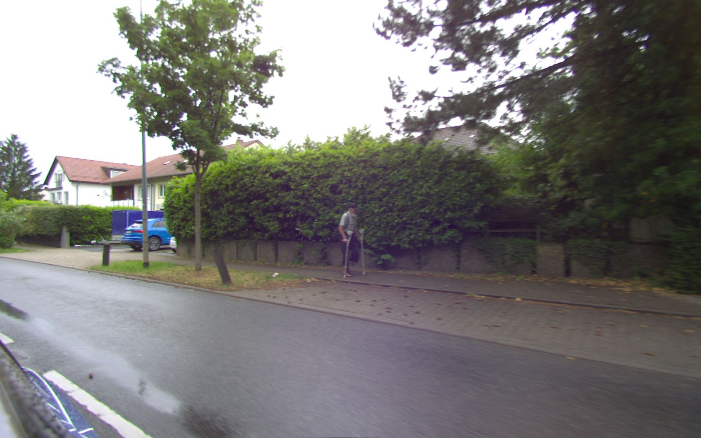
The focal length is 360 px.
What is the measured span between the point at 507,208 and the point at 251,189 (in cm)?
852

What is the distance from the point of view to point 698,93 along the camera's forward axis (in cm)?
551

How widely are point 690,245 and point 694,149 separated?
148cm

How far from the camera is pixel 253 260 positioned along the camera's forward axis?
40.7ft

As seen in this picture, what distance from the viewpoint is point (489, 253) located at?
26.2 ft

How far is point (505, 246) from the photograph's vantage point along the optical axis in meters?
7.81

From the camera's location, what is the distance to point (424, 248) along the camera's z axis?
8.83 metres

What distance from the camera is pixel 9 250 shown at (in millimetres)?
20314

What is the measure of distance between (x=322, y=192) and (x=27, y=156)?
65.1 m

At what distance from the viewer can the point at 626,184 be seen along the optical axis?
21.4 ft

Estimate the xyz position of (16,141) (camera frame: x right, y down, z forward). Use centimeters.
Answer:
(-4895, -1111, 5427)

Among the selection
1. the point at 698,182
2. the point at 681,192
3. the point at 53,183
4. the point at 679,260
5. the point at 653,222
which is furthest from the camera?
the point at 53,183

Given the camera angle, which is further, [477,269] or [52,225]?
[52,225]

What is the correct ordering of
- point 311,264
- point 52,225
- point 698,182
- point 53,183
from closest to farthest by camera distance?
1. point 698,182
2. point 311,264
3. point 52,225
4. point 53,183

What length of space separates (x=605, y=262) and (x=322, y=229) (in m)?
6.56

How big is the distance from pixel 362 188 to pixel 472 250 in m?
3.04

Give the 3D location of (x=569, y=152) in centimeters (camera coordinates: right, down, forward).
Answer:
(553, -157, 899)

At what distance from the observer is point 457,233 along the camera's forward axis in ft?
32.3

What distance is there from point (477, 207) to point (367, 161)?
9.48 ft

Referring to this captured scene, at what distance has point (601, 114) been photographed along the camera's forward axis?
732cm

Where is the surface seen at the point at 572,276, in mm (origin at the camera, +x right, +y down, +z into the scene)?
(4319, 1077, 6909)

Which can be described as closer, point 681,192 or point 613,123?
point 681,192

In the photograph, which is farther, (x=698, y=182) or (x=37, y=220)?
(x=37, y=220)
